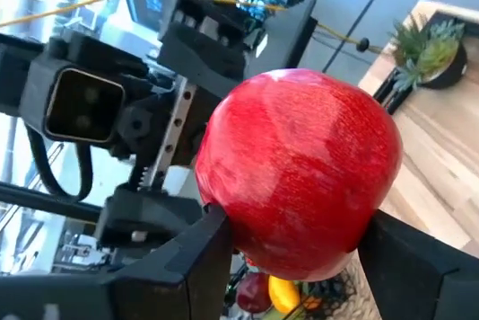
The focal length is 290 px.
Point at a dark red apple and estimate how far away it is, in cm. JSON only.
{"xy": [299, 161], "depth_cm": 8.6}
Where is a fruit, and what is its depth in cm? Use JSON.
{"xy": [283, 288], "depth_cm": 54.5}
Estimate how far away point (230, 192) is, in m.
0.094
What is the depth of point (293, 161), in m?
0.086
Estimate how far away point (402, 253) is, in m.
0.073
